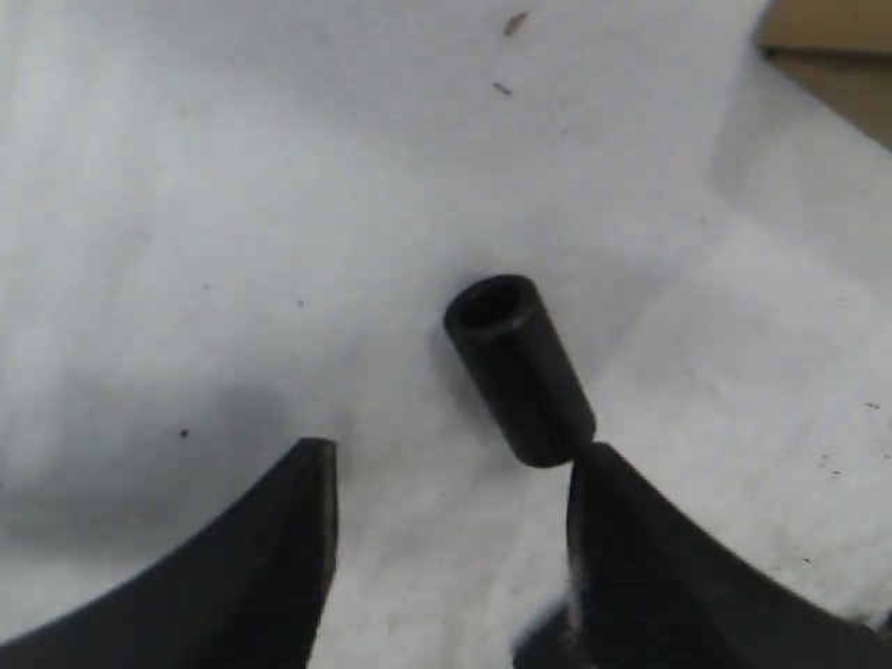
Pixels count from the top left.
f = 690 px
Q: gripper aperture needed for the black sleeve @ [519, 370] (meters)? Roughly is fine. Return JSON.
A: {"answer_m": 0.02}
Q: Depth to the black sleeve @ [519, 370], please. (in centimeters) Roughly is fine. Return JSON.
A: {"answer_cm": 12}
